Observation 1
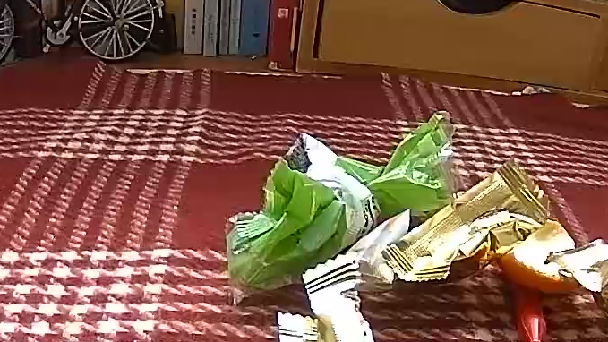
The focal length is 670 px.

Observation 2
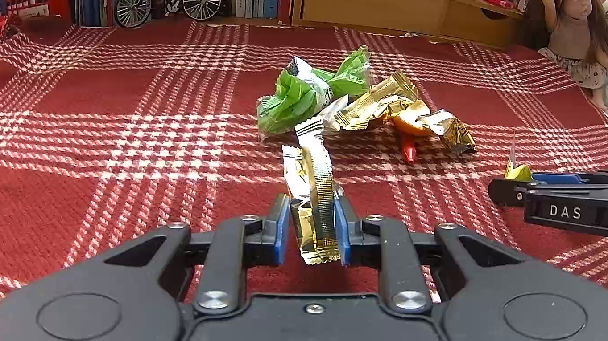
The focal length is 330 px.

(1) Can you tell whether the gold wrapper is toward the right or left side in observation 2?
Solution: Right.
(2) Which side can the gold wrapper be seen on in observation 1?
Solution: Right.
